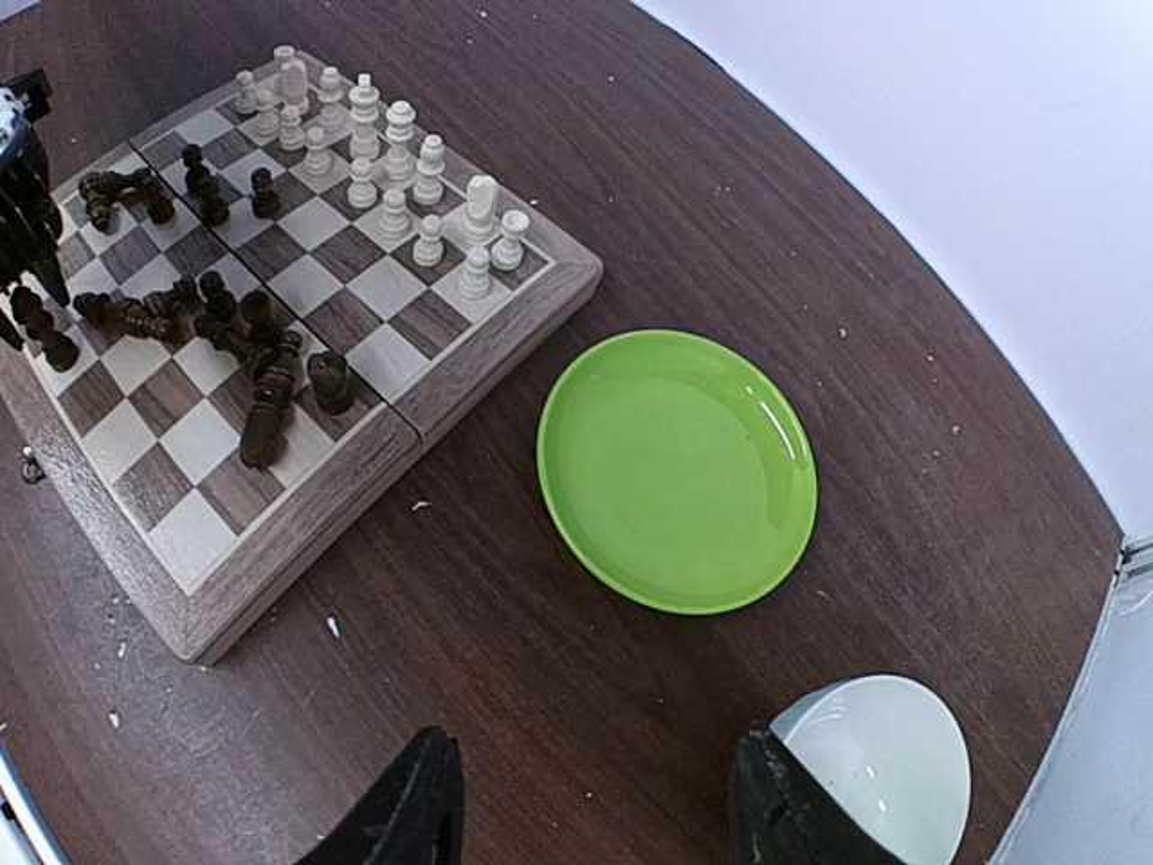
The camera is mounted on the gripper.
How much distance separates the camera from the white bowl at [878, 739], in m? Roughly 0.233 m from the viewpoint.
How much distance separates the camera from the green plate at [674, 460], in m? Roughly 0.311 m from the viewpoint.
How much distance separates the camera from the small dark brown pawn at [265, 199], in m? Roughly 0.278 m from the viewpoint.
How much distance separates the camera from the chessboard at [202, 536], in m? Roughly 0.217 m from the viewpoint.
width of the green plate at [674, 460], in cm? Best guess: 14.8 cm.
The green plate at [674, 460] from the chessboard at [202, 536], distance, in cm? Looks like 22.6 cm.
